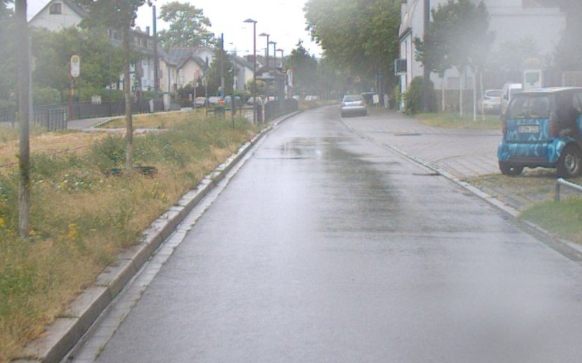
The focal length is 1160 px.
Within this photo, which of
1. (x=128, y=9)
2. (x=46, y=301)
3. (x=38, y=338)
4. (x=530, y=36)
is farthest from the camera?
(x=530, y=36)

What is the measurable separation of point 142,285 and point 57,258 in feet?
2.32

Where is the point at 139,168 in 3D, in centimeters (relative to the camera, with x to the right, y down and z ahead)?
(-228, -19, 1750)

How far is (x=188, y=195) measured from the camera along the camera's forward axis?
15659 mm

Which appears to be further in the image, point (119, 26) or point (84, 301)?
point (119, 26)

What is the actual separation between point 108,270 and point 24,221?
2047 mm

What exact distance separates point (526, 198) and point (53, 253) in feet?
28.9

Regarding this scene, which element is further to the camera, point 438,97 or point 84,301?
point 438,97

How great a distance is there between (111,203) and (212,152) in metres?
12.0

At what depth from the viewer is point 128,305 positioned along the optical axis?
8.49 meters

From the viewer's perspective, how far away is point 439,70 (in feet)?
236

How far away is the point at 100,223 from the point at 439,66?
6112cm

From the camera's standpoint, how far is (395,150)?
102 ft

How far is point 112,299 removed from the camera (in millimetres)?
8481

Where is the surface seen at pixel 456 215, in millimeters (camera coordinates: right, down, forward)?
(2089, 408, 14689)

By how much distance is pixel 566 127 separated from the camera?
67.3 feet

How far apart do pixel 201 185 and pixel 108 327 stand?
30.7 feet

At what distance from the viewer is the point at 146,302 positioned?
8508mm

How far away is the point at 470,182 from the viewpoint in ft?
64.5

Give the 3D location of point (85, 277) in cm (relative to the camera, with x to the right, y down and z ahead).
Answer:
(-149, 67, 856)

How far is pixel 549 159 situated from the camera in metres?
20.3

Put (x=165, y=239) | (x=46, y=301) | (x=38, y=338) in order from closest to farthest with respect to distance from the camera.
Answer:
(x=38, y=338), (x=46, y=301), (x=165, y=239)

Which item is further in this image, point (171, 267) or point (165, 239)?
point (165, 239)
